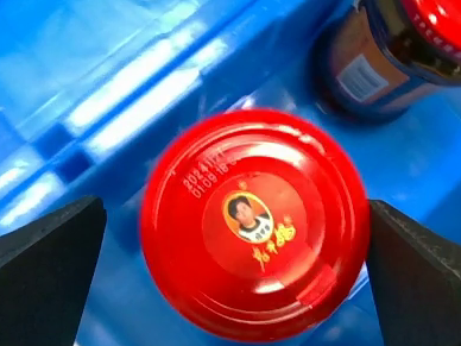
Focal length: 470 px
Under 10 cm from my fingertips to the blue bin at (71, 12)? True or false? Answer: False
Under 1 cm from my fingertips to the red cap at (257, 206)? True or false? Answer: False
